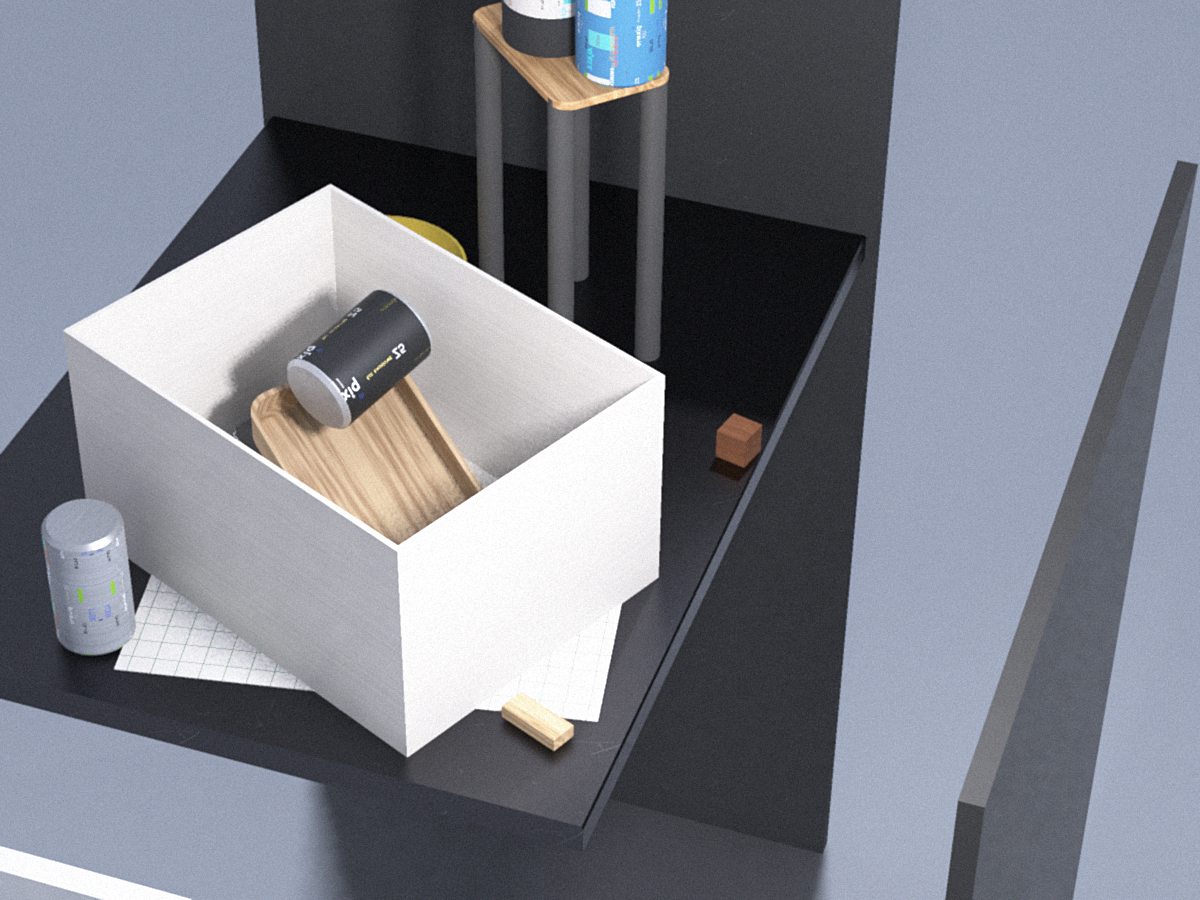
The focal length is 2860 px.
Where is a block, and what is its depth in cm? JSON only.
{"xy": [537, 721], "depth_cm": 230.7}
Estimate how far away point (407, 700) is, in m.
2.259
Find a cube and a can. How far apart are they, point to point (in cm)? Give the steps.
Cube: pixel (738, 440), depth ≈ 256.8 cm
Can: pixel (359, 359), depth ≈ 241.4 cm
Gap across the image ≈ 33.4 cm
Depth gap = 256.8 - 241.4 = 15.4 cm
Straight-line distance = √(gap across the image² + depth gap²) = √(33.4² + 15.4²) = 36.8 cm
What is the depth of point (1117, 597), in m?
2.957
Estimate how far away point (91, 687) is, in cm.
235.4
